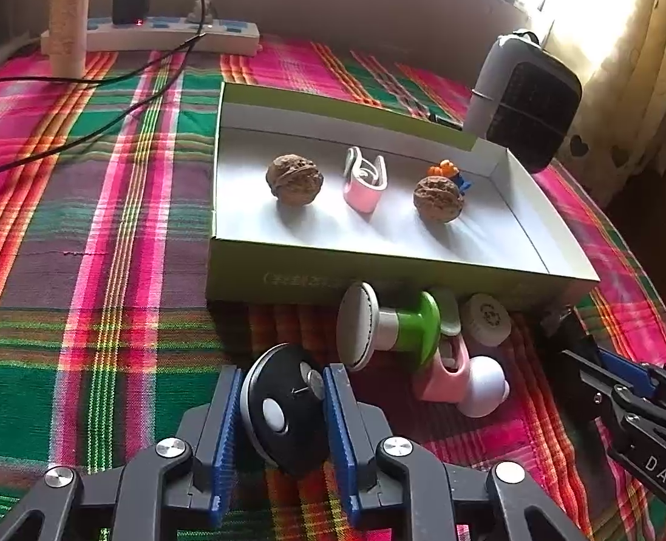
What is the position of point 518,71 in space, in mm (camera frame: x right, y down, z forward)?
(177, -181, 279)

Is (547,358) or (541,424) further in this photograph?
(547,358)

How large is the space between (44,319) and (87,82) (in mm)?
231

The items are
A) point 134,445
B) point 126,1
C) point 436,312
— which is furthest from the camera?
point 126,1

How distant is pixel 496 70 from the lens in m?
0.290

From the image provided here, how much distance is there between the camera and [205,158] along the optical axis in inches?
8.19

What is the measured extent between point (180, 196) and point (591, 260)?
0.352 metres

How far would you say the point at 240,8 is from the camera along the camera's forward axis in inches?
17.57

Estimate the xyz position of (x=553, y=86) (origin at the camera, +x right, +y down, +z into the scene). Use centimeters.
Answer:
(22.1, -17.6, 28.6)

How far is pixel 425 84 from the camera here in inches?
19.30

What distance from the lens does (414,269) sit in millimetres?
153

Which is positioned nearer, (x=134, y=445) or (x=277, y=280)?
(x=134, y=445)

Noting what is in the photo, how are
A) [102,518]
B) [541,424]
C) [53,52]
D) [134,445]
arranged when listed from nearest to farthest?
[102,518]
[134,445]
[541,424]
[53,52]

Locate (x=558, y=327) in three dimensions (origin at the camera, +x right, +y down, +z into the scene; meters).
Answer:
(0.129, 0.031, 0.183)

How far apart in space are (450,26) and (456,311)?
0.623m

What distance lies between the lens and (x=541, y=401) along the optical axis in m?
0.170

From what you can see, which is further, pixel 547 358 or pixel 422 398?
pixel 547 358

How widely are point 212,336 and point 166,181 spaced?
0.100 meters

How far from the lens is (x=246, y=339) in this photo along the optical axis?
0.141 metres

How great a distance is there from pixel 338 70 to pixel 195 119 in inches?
9.33

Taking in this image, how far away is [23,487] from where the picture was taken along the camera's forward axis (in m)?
0.075

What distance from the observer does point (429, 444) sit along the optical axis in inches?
5.38

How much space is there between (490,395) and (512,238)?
159 millimetres
